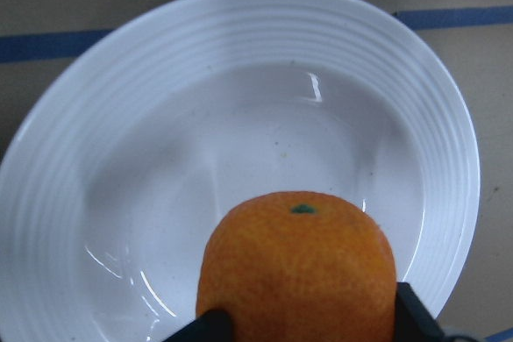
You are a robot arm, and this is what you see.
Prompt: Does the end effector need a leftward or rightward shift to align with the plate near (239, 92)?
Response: That's left.

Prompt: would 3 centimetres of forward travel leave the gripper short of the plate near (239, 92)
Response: no

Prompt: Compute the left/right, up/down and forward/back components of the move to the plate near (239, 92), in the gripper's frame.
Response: Shift 2.4 centimetres to the left, 8.3 centimetres up and 1.2 centimetres forward.

